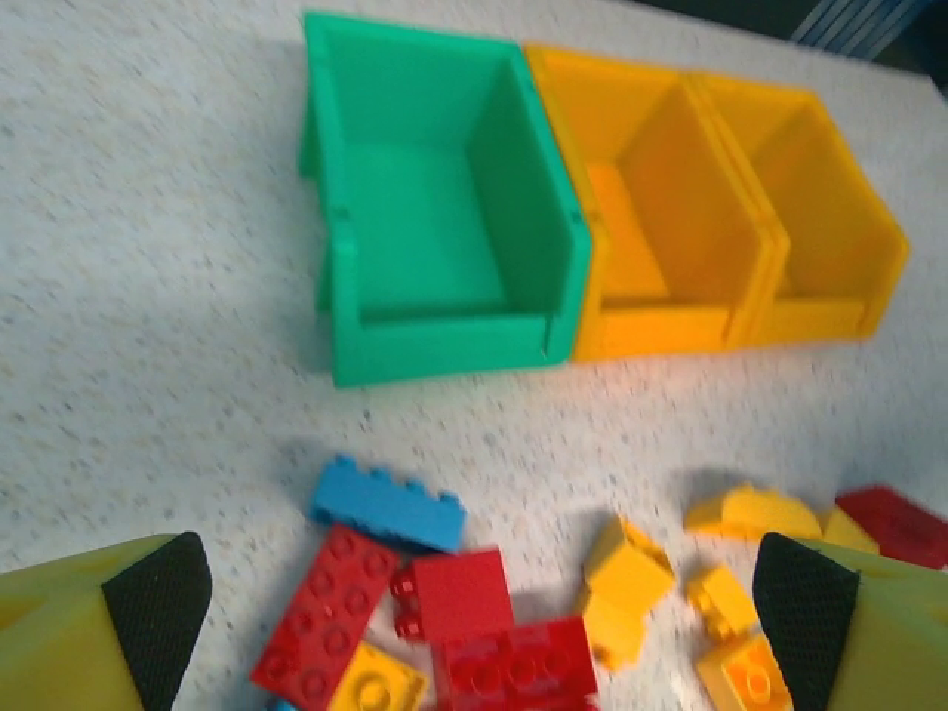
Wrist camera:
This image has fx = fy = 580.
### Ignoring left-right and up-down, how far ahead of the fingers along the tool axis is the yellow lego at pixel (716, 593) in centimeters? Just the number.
13.5

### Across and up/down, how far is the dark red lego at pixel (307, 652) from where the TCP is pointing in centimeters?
6.5 left / 12.5 down

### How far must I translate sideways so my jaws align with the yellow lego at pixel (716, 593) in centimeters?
11.7 right

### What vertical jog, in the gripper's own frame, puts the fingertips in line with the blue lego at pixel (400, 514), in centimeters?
9.5 down

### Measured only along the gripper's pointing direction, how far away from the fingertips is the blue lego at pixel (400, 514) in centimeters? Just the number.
11.4

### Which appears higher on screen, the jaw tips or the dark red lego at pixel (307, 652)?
the jaw tips

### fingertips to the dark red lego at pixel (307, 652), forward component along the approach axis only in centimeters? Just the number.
7.3

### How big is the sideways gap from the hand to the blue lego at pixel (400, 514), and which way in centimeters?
3.4 left

